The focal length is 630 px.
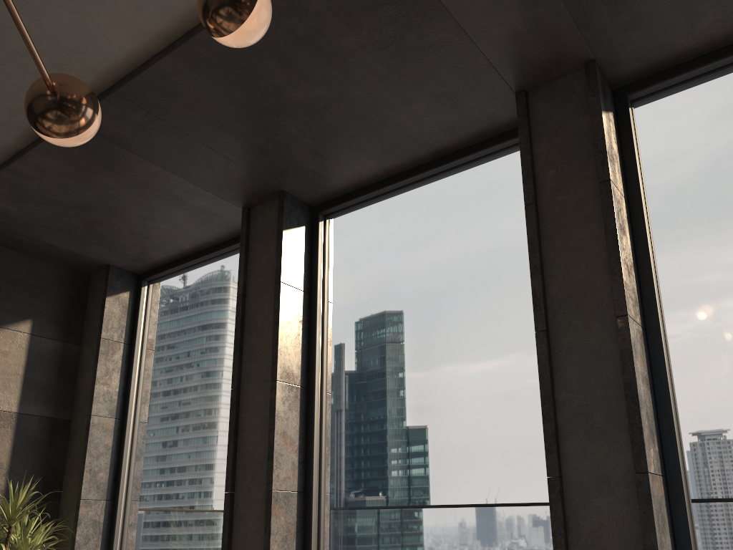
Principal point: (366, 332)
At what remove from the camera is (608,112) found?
283cm

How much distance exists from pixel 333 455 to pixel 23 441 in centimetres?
250

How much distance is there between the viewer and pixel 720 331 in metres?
2.52

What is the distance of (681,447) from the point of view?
2510 millimetres

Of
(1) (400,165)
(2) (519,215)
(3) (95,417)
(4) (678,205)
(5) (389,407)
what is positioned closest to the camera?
(4) (678,205)

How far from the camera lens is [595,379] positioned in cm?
251

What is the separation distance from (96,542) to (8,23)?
3.39m

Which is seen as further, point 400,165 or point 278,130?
point 400,165

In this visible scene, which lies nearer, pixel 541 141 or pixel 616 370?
pixel 616 370

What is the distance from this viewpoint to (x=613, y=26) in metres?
2.63

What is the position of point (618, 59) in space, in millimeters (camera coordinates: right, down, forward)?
(1125, -1220, 2818)

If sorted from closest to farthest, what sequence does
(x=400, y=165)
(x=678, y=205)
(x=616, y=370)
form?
1. (x=616, y=370)
2. (x=678, y=205)
3. (x=400, y=165)

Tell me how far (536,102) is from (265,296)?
1861mm

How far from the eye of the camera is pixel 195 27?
2684mm

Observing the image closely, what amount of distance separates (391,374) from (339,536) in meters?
0.92

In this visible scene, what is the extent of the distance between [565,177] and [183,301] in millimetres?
3063

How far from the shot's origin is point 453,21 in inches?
102

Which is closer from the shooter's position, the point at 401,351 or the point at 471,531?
the point at 471,531

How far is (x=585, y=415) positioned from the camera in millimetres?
2502

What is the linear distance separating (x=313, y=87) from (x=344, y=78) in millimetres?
162

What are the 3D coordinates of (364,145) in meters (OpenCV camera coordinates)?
(-0.01, -1.03, 3.45)

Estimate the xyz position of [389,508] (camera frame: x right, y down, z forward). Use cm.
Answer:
(12, 91, 327)

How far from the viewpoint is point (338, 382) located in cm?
367
